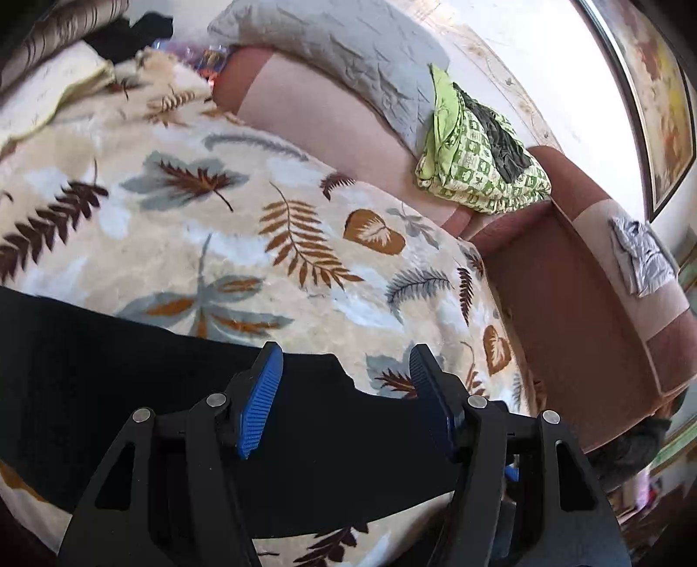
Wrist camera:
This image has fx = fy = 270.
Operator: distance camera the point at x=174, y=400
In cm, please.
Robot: 13.5 centimeters.
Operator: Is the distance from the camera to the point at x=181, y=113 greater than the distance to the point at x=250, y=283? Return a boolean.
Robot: True
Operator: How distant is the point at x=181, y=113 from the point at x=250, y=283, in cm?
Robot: 37.3 centimeters.
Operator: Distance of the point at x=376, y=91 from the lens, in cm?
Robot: 47.5 centimeters.
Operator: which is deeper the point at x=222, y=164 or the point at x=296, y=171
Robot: The point at x=296, y=171.
